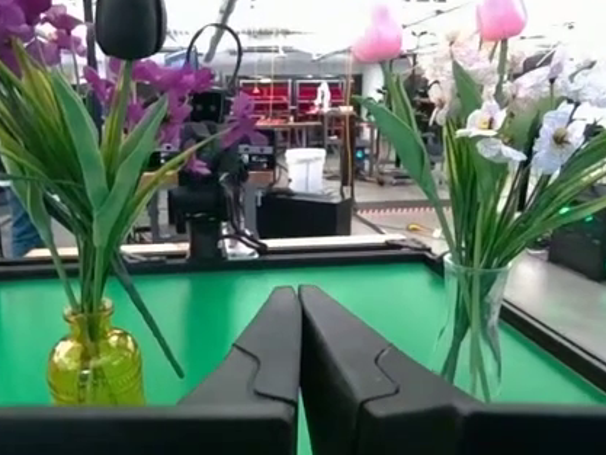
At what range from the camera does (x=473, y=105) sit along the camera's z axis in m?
0.351

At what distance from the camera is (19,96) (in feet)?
0.826

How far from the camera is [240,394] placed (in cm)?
6.0

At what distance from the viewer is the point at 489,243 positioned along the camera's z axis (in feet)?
1.232

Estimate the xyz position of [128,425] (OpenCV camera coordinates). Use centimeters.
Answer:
(-1.3, 1.5, 3.3)

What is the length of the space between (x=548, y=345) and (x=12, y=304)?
28.25 inches

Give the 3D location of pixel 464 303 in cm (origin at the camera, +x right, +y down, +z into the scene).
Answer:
(12.4, 5.9, 38.3)

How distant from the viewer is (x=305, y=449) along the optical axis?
35.9 centimetres

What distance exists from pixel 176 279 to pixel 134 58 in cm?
58.5

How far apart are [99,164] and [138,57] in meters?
0.076

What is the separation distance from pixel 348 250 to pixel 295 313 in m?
0.853

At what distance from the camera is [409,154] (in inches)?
13.59

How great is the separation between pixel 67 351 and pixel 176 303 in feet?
1.210

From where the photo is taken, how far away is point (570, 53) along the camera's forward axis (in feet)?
1.088

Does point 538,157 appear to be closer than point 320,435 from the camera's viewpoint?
No

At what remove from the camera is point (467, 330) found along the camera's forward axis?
1.269 feet

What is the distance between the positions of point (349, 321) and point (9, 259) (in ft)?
2.832

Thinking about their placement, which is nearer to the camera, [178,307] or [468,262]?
[468,262]

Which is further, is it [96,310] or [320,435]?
[96,310]

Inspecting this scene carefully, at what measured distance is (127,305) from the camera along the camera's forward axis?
63.5 centimetres

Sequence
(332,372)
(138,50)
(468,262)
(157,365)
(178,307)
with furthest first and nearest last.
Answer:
1. (178,307)
2. (157,365)
3. (468,262)
4. (138,50)
5. (332,372)

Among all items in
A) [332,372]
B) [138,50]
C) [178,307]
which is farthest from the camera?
[178,307]

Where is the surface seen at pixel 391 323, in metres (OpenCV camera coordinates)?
(0.115, 0.128, 0.643)
